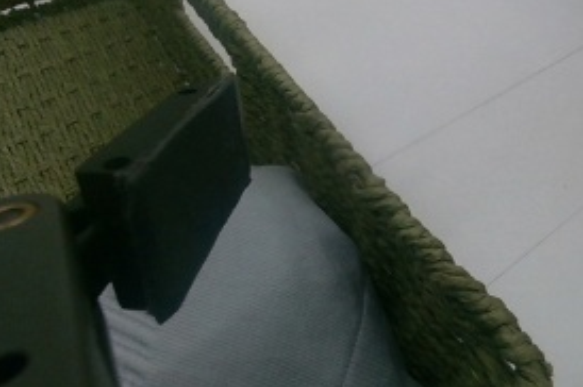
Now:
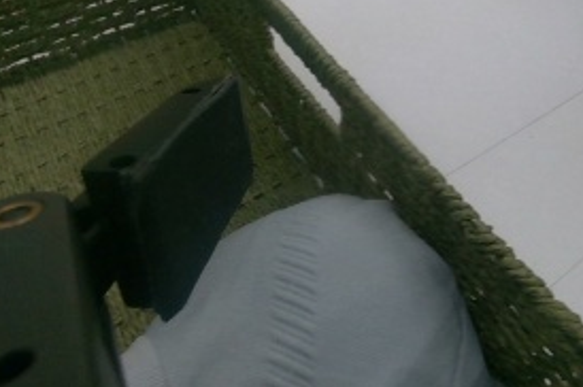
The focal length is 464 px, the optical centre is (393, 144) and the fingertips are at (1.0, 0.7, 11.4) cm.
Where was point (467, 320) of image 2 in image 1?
[371, 303]
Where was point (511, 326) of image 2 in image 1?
[417, 307]
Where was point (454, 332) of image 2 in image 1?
[349, 317]
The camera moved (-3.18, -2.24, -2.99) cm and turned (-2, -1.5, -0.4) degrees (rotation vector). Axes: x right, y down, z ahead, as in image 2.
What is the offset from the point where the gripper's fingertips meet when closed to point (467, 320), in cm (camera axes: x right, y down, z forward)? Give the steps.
Match in image 1: (371, 303)
Lens distortion: small
With the camera's turn undone = (371, 303) rotated by (2, 1.5, 0.4) degrees = (382, 285)
Disparity in x = 382 - 467 = -85 px
Pixels from centre = 382 - 393 = -11 px
Depth = (focal length * move right - pixels from centre * move ahead) / disparity = (464 * (-3.18) - (-11) * (-2.99)) / (-85) = (-1475.52 - 32.89) / (-85) = -1508.41 / (-85) = 17.7 cm
Right of the camera = (x - centre x) * depth / focal length = (467 - 393) * 17.7 / 464 = 2.8 cm
Down from the camera = (y - centre y) * depth / focal length = (320 - 144) * 17.7 / 464 = 6.7 cm
Offset = (right, down, depth) - fingertips = (2.8, 6.7, 17.7) - (1.0, 0.7, 11.4) = (1.8, 6.0, 6.3) cm
Between the fingers? no
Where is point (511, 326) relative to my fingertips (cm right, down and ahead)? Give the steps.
Match in image 1: (417, 307)
Lens distortion: small
With the camera's turn undone = (417, 307) rotated by (2, 1.5, 0.4) degrees = (428, 289)
Disparity in x = 428 - 511 = -83 px
Pixels from centre = 428 - 393 = 35 px
Depth = (focal length * move right - pixels from centre * move ahead) / disparity = (464 * (-3.18) - 35 * (-2.99)) / (-83) = (-1475.52 - (-104.65)) / (-83) = -1370.87 / (-83) = 16.5 cm
Right of the camera = (x - centre x) * depth / focal length = (511 - 393) * 16.5 / 464 = 4.2 cm
Down from the camera = (y - centre y) * depth / focal length = (326 - 144) * 16.5 / 464 = 6.5 cm
Offset = (right, down, depth) - fingertips = (4.2, 6.5, 16.5) - (1.0, 0.7, 11.4) = (3.2, 5.8, 5.1) cm
Between the fingers? no
